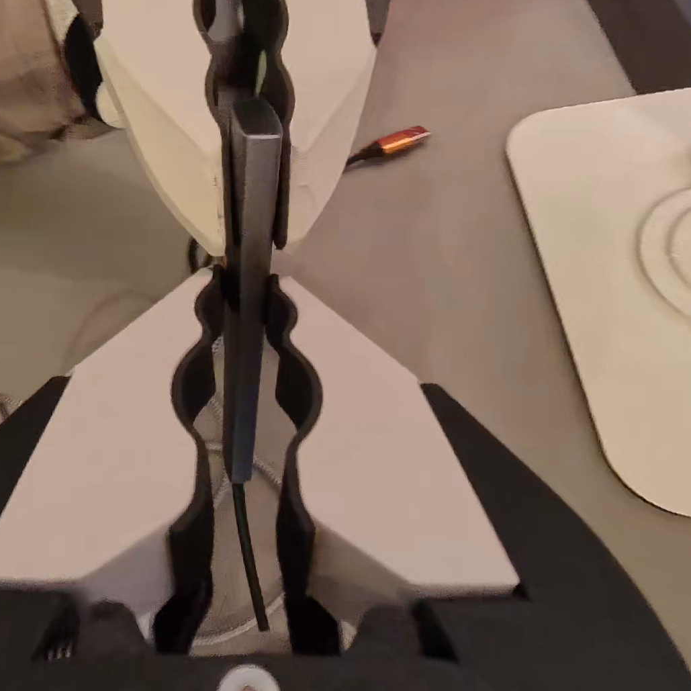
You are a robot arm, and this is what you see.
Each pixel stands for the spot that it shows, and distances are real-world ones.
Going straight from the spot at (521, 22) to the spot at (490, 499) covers 39.2 cm.
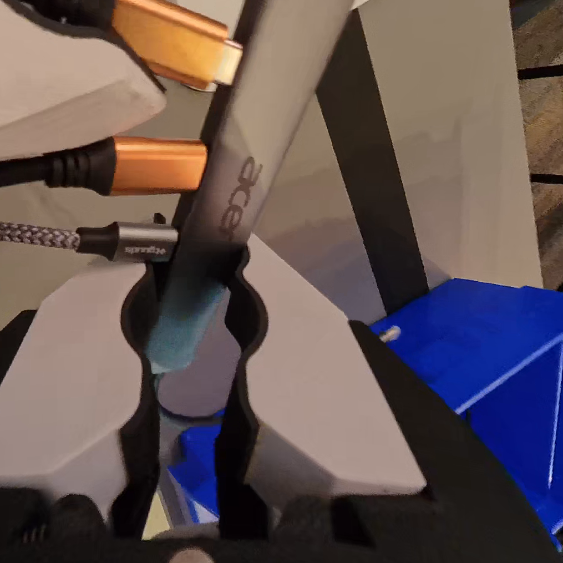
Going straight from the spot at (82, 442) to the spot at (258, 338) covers 3.9 cm.
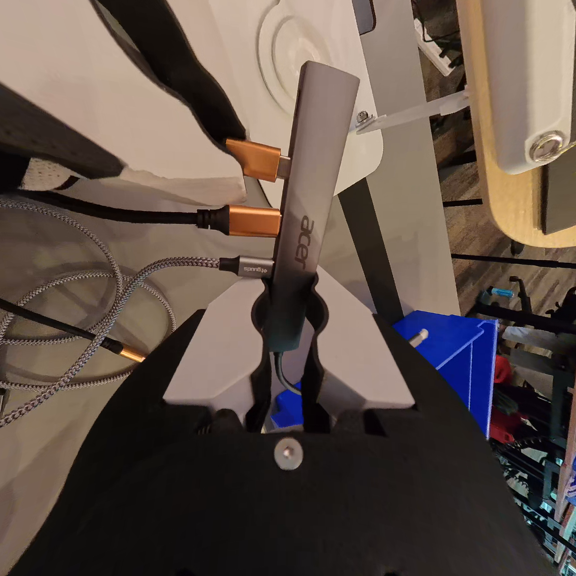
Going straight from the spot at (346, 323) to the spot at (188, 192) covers 6.9 cm.
